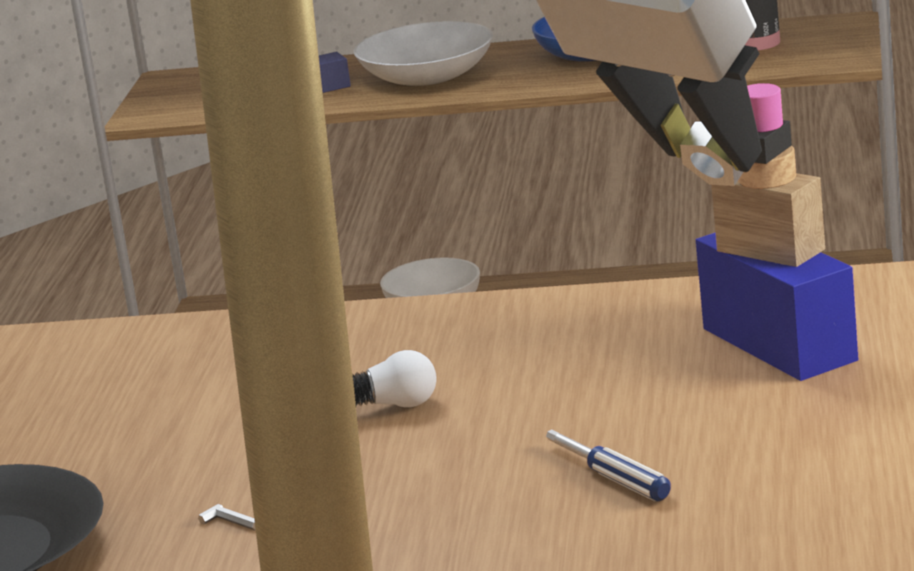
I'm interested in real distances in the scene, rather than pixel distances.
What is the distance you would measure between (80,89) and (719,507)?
3.00 m

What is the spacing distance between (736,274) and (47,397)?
0.54 m

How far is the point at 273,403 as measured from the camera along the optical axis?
1.12 metres

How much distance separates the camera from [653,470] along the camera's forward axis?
1655 mm

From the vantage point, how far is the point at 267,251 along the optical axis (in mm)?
1096

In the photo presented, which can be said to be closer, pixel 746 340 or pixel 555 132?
pixel 746 340

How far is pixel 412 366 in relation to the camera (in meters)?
1.81

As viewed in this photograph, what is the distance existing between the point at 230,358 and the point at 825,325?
470 millimetres

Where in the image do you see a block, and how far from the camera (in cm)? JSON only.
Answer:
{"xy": [780, 309], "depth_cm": 179.1}

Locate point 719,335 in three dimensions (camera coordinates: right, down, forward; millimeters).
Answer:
(197, 37, 1880)

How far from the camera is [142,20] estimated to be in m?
4.51

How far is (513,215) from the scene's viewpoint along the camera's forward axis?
13.888ft

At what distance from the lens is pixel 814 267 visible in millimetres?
1794

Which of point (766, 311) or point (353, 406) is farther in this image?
point (766, 311)

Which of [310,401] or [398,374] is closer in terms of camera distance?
[310,401]

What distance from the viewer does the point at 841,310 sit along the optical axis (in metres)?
1.79

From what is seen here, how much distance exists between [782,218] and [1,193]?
2.82 metres

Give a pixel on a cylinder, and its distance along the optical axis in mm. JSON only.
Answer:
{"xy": [766, 106], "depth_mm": 1773}

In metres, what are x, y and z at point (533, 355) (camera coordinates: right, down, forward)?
(0.058, 0.053, 1.892)
